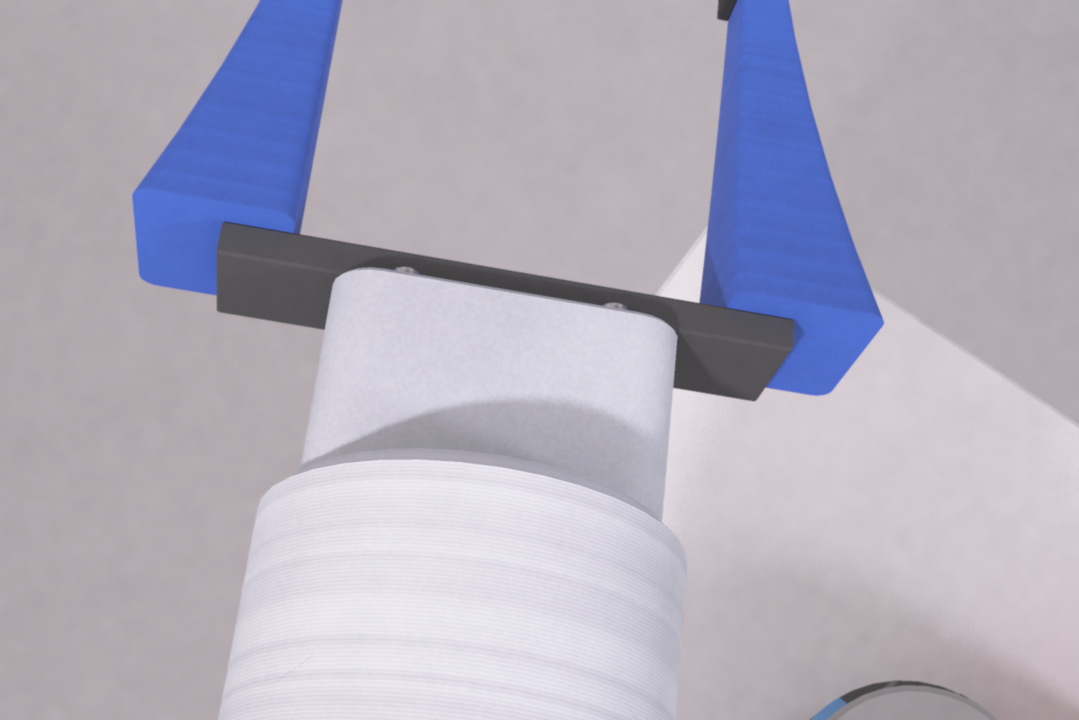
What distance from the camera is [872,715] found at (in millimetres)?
556

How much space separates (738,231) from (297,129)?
7.4 centimetres

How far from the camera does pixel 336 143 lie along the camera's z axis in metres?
1.658

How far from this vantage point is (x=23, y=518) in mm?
1574

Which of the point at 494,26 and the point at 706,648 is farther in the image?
the point at 494,26

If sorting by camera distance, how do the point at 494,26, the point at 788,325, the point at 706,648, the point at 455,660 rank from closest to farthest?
the point at 455,660 → the point at 788,325 → the point at 706,648 → the point at 494,26

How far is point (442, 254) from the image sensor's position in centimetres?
162.4

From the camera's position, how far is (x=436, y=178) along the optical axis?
64.73 inches

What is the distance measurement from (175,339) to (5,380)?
0.514ft

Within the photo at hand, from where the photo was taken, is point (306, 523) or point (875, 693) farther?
point (875, 693)

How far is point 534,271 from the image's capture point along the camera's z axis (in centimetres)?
161.5

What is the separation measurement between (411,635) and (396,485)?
0.073ft

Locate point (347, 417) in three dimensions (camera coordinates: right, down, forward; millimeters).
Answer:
(-29, 9, 270)

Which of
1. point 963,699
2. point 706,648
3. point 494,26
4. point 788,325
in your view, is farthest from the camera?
point 494,26

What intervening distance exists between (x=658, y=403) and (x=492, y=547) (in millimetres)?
47

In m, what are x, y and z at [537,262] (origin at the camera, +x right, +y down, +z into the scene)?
(-0.002, -0.088, 1.617)

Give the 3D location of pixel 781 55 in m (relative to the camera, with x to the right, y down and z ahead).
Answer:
(0.043, -0.055, 0.321)

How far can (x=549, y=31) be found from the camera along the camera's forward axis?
167.9 cm

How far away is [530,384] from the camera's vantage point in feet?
0.909

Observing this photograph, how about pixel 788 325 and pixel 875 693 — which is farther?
pixel 875 693

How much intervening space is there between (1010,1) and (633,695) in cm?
152.6

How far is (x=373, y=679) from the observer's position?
0.239 meters

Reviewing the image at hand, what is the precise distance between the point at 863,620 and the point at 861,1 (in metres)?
1.113
